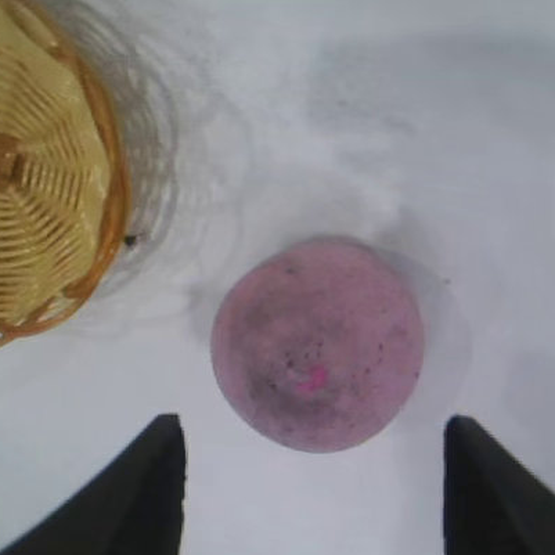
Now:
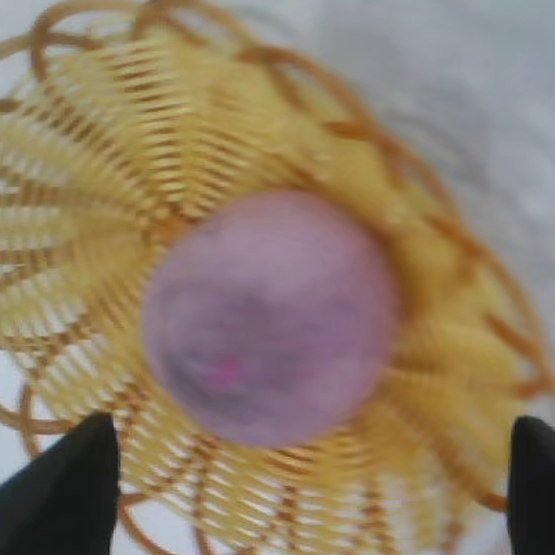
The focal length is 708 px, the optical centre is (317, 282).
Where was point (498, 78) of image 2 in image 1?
out of view
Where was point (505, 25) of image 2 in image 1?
out of view
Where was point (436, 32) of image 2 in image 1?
out of view
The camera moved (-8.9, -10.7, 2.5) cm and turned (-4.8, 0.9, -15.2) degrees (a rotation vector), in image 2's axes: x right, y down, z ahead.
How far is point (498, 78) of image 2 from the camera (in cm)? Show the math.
In image 1: out of view, so can't triangulate
Estimated depth ≈ 18.2 cm
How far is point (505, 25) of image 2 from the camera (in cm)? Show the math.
In image 1: out of view, so can't triangulate
Estimated depth ≈ 17.9 cm
